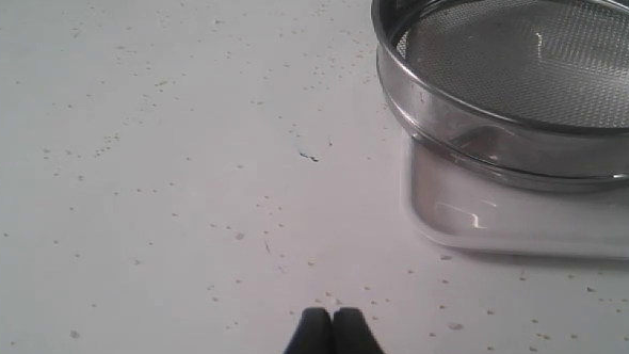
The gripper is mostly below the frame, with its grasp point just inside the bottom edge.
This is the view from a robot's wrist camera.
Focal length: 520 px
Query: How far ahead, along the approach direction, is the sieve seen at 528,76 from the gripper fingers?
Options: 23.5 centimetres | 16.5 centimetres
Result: 23.5 centimetres
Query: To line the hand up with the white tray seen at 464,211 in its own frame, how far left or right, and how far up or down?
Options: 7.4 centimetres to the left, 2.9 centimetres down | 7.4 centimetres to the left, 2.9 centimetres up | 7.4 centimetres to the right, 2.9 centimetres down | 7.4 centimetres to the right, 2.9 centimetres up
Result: 7.4 centimetres to the right, 2.9 centimetres down
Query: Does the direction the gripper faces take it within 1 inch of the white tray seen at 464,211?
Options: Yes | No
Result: No
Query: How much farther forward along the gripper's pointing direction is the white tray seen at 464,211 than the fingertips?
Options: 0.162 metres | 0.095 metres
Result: 0.162 metres
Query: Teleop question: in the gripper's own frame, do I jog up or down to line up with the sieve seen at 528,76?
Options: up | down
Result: up
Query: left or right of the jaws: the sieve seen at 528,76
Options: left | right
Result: right
